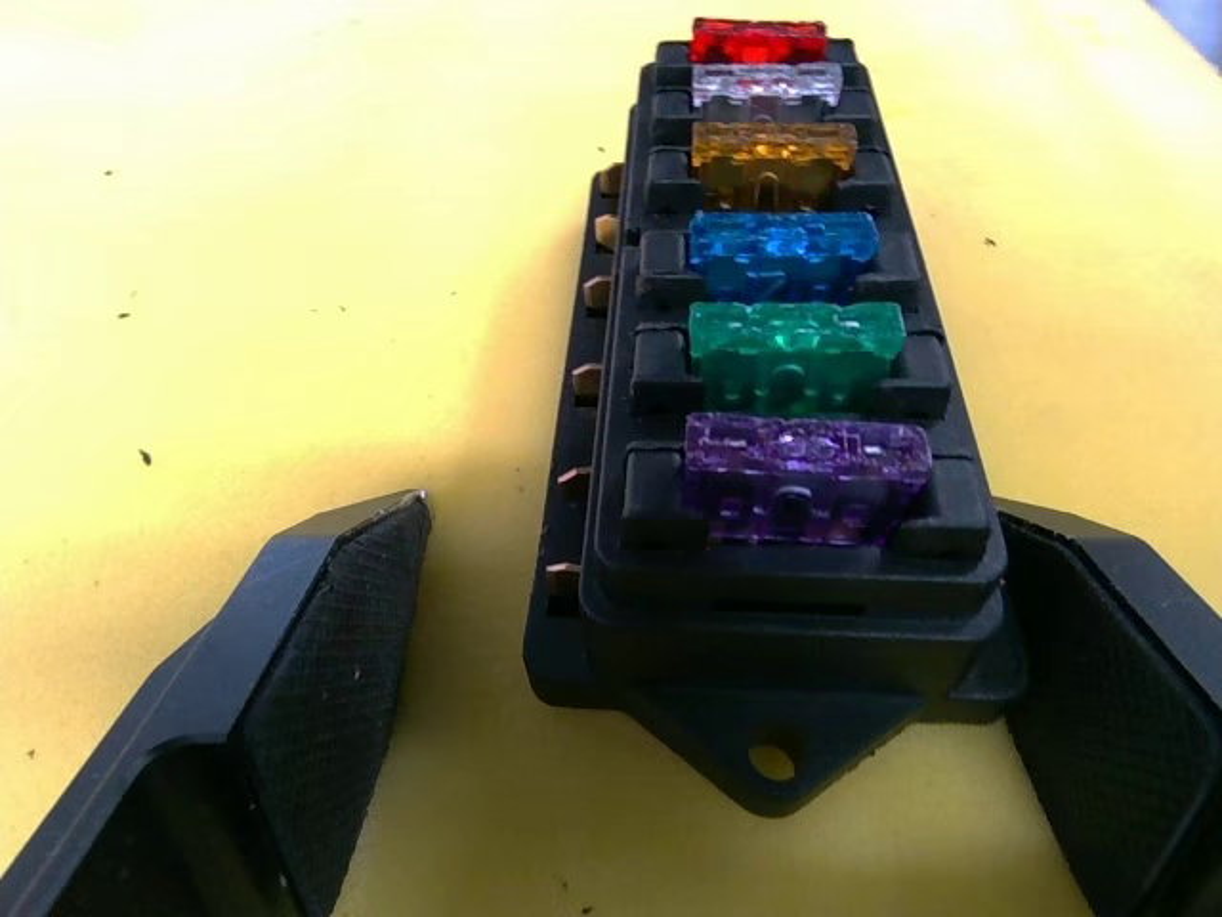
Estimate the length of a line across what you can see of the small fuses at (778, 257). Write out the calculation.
Actual size ≈ 2.4 cm
Edges: (688, 257), (875, 257)
Size in the image = 875 − 688 = 187 px
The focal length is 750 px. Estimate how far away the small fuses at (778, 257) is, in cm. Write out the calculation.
Distance = focal length × actual size / size in the image = 750 × 2.4 / 187 = 9.6 cm
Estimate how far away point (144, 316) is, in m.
0.13
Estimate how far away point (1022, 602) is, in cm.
8.4
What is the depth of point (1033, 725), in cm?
8.0
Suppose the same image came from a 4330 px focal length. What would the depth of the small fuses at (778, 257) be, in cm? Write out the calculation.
Distance = focal length × actual size / size in the image = 4330 × 2.4 / 187 = 55.6 cm
